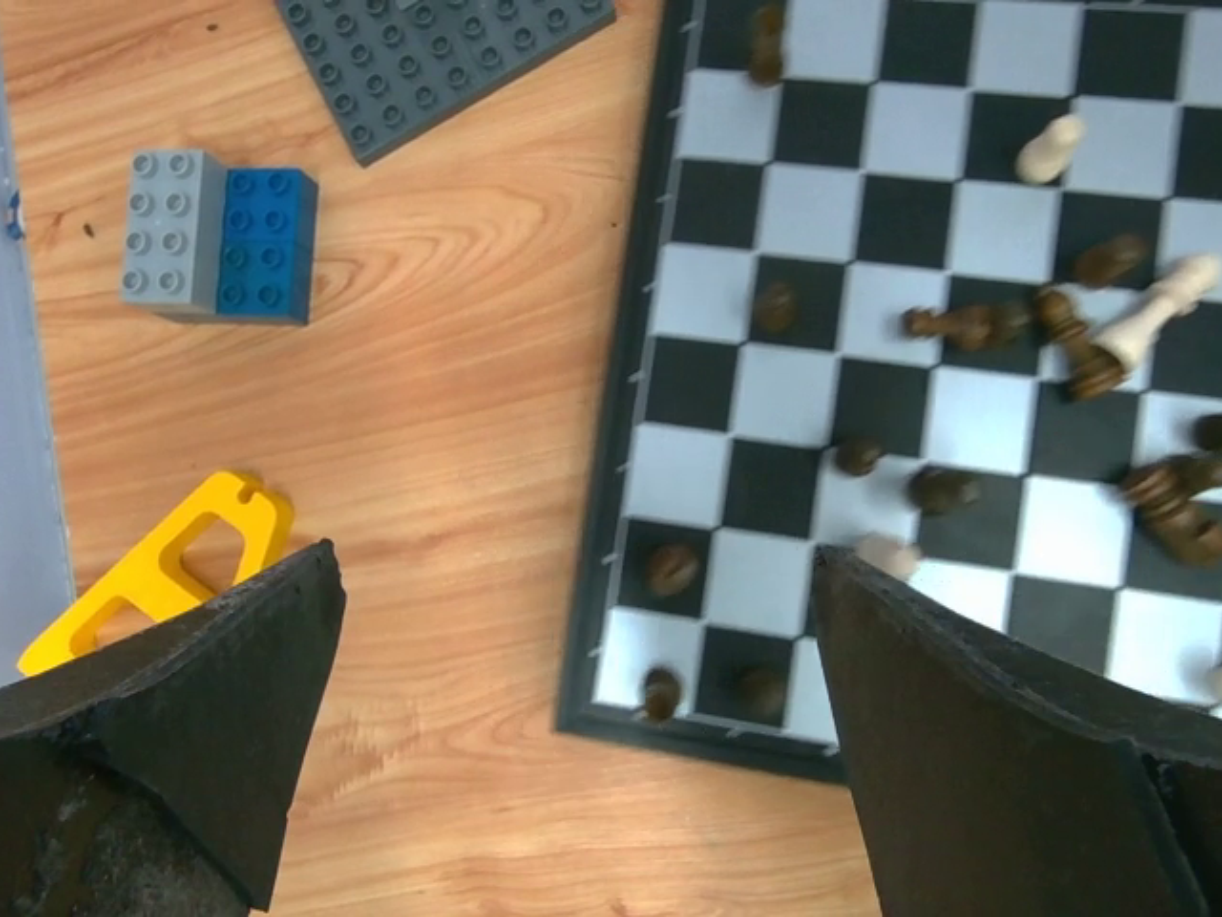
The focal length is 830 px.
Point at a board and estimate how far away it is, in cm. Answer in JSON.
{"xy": [823, 182], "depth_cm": 32.1}
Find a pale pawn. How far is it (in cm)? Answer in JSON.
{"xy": [1049, 151], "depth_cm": 30.3}
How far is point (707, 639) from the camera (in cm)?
31.7
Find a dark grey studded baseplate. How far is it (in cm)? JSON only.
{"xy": [409, 58], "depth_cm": 35.4}
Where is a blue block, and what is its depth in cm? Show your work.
Position in the image: (268, 230)
Endpoints: (262, 319), (273, 169)
Size in the image = √((273 - 262)² + (319 - 169)²) = 150 px
Actual size ≈ 6.4 cm
Depth = focal length × actual size / size in the image = 830 × 6.4 / 150 = 35.4 cm
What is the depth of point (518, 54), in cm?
34.9
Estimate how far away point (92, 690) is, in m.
0.082
